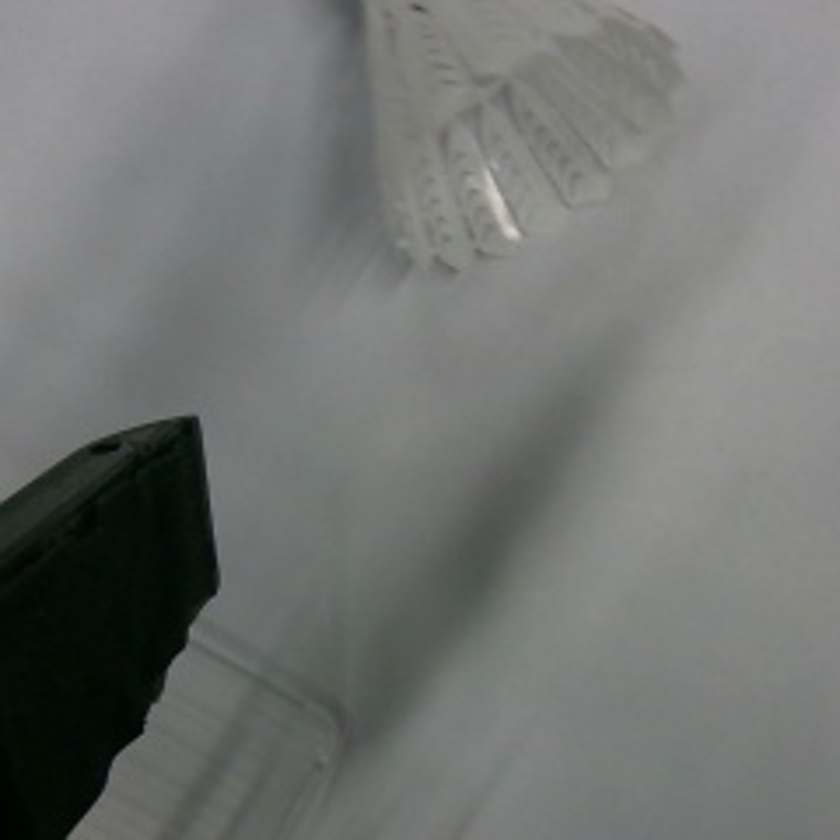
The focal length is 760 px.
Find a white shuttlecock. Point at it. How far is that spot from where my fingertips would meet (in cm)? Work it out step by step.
Where the fingertips would meet: pixel (579, 470), depth ≈ 11.4 cm
White shuttlecock: pixel (523, 85), depth ≈ 17.0 cm
Ahead = object depth − fingertip depth = 17.0 − 11.4 = 5.6 cm
Right of the fingertips ≈ -0.8 cm
Down from the fingertips ≈ -8.2 cm
Straight-line distance = √(ahead² + right² + down²) = √(5.6² + (-0.8)² + (-8.2)²) = 10.0 cm
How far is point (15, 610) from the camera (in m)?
0.061
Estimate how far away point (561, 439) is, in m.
0.180
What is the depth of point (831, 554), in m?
0.186
